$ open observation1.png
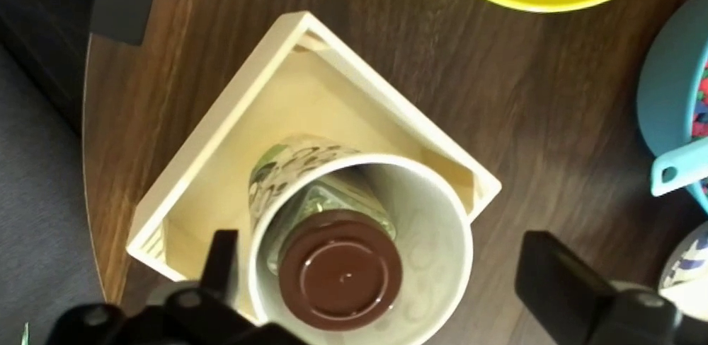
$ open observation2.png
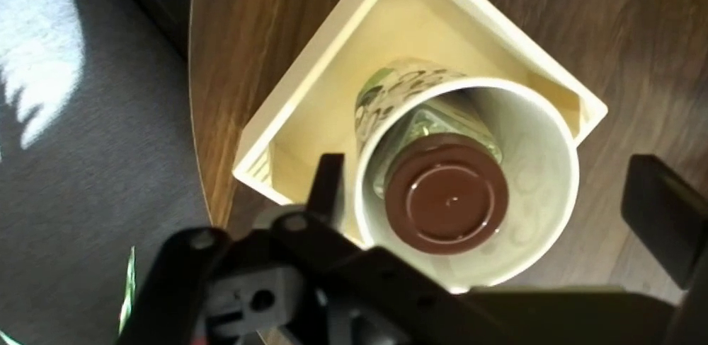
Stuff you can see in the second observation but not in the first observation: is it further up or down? down
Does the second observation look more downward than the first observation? yes
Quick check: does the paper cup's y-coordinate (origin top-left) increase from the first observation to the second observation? no
